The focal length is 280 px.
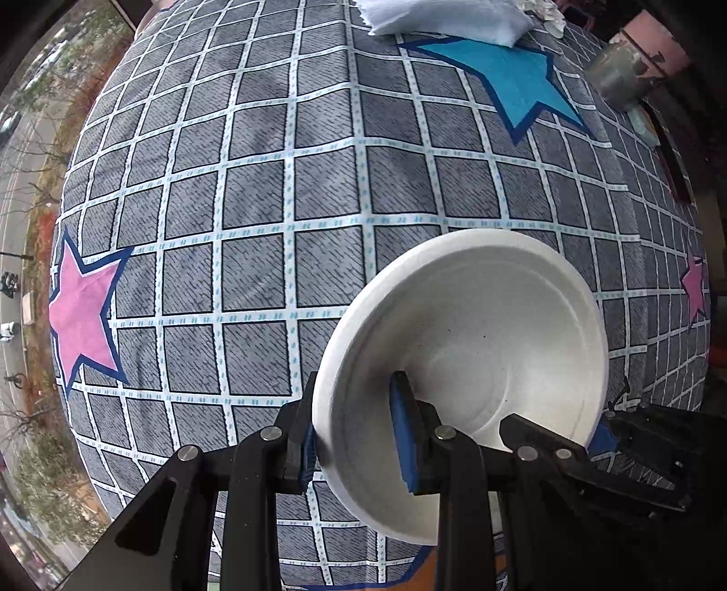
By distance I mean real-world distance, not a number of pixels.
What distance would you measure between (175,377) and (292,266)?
0.123 metres

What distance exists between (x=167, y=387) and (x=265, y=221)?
145 mm

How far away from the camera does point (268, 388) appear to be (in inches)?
6.94

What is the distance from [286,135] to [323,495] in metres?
0.273

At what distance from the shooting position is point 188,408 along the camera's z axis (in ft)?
0.569

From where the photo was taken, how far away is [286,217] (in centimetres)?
17.5

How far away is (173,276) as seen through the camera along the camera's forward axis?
17.1cm

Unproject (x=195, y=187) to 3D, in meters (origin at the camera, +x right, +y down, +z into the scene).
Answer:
(-0.125, -0.094, 0.171)

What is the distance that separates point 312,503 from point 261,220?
214mm

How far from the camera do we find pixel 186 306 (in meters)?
0.172

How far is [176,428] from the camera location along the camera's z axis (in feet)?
0.568

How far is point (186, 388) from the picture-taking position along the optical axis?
17.3 centimetres

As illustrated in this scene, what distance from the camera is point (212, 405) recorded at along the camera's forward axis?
17.4cm

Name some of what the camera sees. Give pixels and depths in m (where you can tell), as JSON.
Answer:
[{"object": "pink star", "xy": [84, 314]}, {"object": "grey checked cloth", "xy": [282, 191], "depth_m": 0.174}, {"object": "metal can", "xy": [622, 68]}, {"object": "blue star", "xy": [513, 77]}]

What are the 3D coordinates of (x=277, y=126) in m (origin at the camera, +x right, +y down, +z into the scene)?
(-0.063, -0.141, 0.174)
